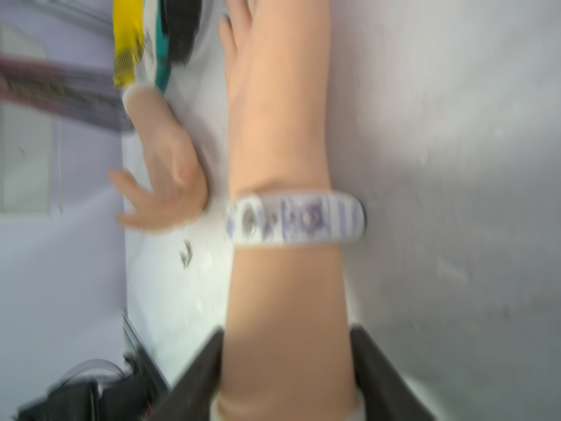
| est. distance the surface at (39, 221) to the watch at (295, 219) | 73.8 centimetres. |
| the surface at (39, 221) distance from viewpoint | 55.7 centimetres. |
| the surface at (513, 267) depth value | 6.9 centimetres. |
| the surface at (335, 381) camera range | 7.1 centimetres. |
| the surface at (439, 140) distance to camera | 8.1 centimetres. |
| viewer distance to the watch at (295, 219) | 7.7 centimetres. |
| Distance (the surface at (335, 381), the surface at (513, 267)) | 6.2 centimetres. |
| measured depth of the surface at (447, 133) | 7.9 centimetres. |
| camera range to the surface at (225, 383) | 7.6 centimetres. |
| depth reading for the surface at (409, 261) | 9.2 centimetres. |
